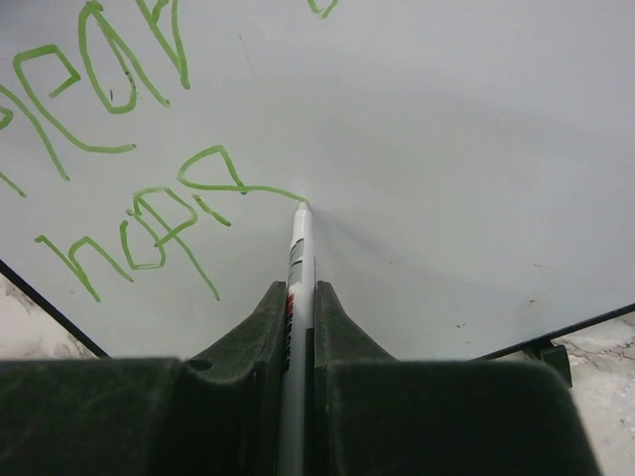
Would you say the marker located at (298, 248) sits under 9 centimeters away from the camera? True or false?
false
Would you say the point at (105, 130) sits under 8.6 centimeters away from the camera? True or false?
false
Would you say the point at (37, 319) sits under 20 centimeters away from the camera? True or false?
false
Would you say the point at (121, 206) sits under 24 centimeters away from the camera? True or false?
true
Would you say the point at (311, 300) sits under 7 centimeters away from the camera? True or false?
false
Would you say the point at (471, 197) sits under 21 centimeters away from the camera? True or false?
true
